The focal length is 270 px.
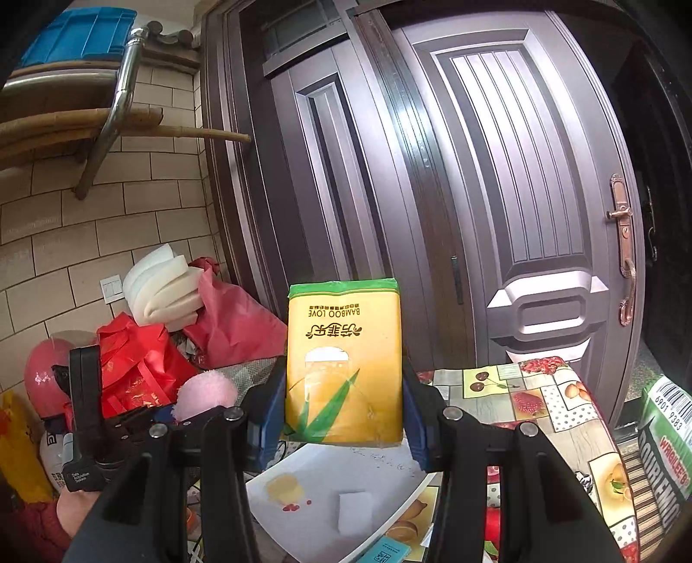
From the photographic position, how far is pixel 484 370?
2.147ft

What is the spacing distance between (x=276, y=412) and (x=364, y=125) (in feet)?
3.317

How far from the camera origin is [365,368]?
0.323ft

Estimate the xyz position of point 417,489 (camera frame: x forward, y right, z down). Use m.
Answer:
(0.338, 0.122, 0.322)

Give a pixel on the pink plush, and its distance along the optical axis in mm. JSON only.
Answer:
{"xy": [208, 392], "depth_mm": 216}

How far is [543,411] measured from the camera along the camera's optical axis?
42.6cm

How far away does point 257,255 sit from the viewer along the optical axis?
98.4cm

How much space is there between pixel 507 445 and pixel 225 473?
7.9 centimetres

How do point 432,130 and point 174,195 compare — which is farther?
point 174,195

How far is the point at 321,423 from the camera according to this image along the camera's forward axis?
9.3cm

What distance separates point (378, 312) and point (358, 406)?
1.49 inches

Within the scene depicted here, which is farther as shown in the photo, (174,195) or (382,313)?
(174,195)

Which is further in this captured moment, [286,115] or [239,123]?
[286,115]

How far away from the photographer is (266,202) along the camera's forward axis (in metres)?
0.913

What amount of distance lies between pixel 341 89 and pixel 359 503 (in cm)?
126.5

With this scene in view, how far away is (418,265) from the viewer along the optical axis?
2.953 feet

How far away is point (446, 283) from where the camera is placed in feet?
2.510

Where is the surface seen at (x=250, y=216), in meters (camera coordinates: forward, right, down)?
(0.956, -0.358, -0.295)
